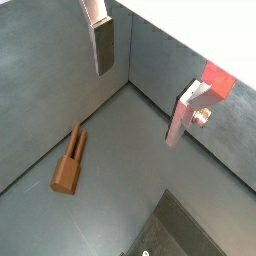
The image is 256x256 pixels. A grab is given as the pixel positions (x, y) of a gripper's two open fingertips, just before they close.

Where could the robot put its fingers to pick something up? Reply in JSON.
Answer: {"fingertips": [[51, 162], [90, 168]]}

